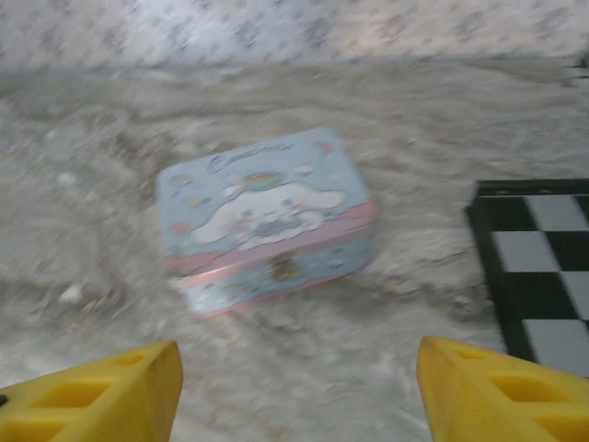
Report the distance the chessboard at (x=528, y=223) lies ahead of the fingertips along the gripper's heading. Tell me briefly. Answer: I'd say 21.1 centimeters.
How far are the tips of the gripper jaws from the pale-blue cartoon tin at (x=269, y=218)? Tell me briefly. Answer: The gap is 20.6 centimeters.
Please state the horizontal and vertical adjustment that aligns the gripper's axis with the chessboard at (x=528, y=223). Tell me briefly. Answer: You'd move 20.3 centimeters to the right and 6.2 centimeters down.
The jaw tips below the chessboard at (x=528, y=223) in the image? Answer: Yes.
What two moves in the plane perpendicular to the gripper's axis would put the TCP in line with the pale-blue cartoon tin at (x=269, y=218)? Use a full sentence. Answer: The gripper should go 2.2 centimeters to the left and 5.1 centimeters down.
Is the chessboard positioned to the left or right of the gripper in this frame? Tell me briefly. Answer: Hmm, right.
